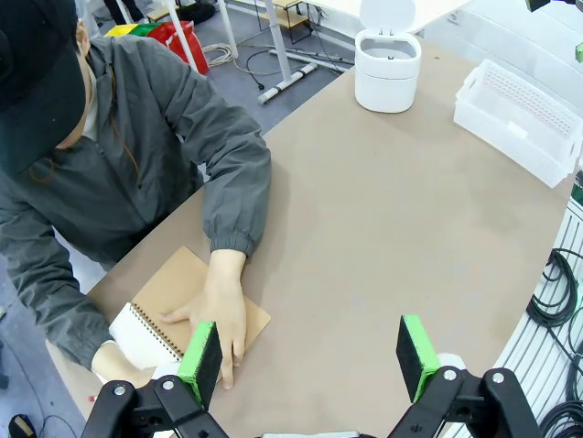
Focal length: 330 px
Looking at this photo, is the notebook near 146,325 farther from the camera than pixel 350,51? True or false?
false
Estimate the camera's range to pixel 14,211. [mm] Digits only.
422
Is pixel 243,54 farther from the camera than pixel 233,246, or is it the other way around?
pixel 243,54
